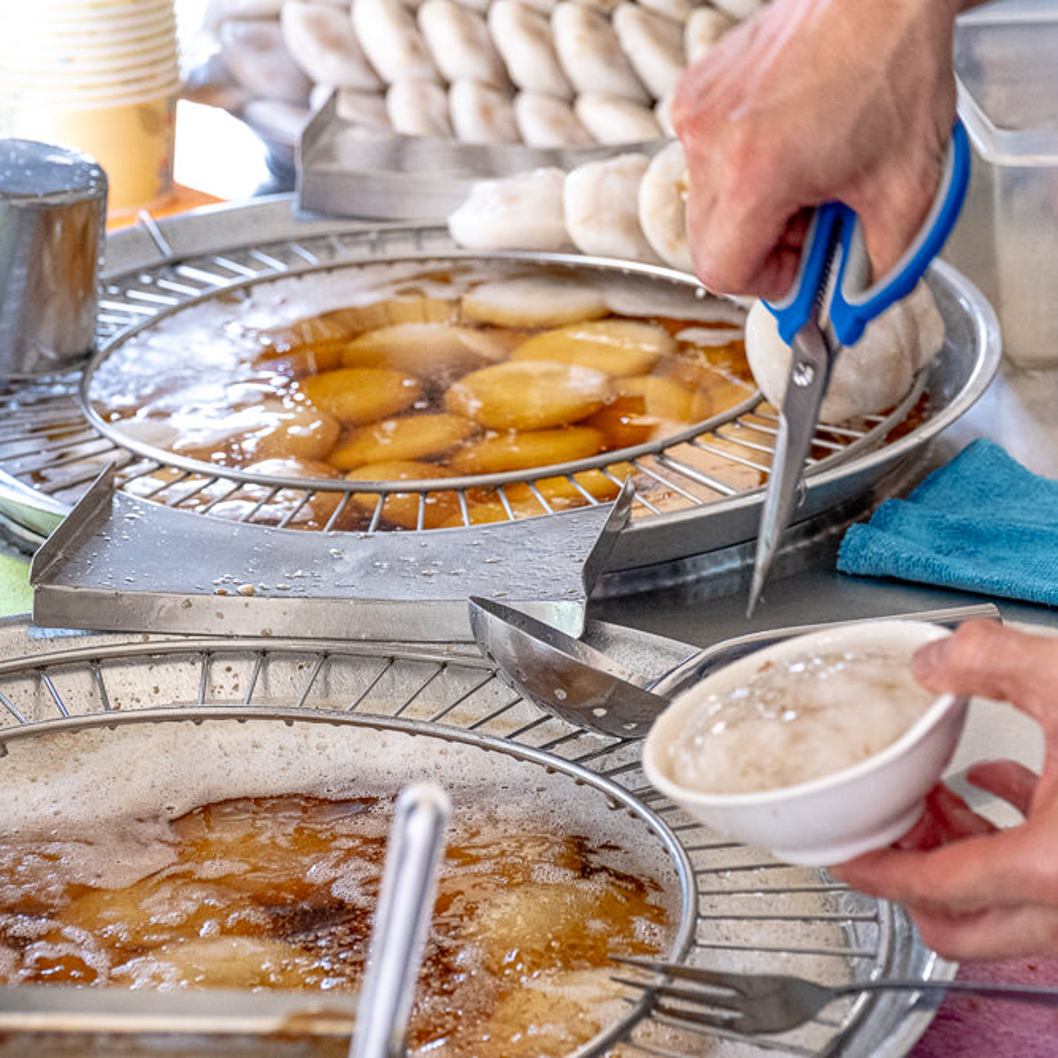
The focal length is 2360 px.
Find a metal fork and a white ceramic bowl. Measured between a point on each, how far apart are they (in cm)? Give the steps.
Metal fork: pixel (809, 995), depth ≈ 79.2 cm
White ceramic bowl: pixel (836, 795), depth ≈ 73.0 cm
Offset across the image ≈ 7.4 cm
Depth offset = 79.2 − 73.0 = 6.2 cm
Total distance = √(offset across the image² + depth offset²) = √(7.4² + 6.2²) = 9.7 cm
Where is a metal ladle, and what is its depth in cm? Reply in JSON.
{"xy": [609, 681], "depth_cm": 92.1}
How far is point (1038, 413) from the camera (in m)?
1.335
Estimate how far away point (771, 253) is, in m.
0.970
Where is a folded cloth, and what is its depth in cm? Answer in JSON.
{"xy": [1036, 538], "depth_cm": 114.9}
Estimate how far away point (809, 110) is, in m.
0.941
